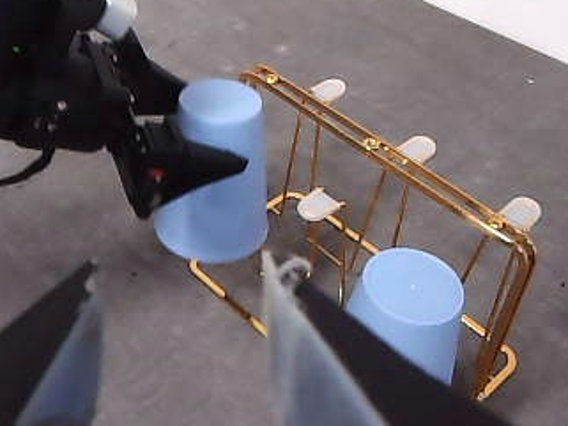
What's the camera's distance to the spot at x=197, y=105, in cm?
Maybe 45.9 centimetres.
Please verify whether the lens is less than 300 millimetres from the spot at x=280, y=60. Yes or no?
no
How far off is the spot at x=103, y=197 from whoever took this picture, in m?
About 0.684 metres.
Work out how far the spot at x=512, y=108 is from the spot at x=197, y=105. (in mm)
The distance is about 452 millimetres.
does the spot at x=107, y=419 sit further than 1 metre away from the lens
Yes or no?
no
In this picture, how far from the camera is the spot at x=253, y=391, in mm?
About 575 millimetres from the camera.
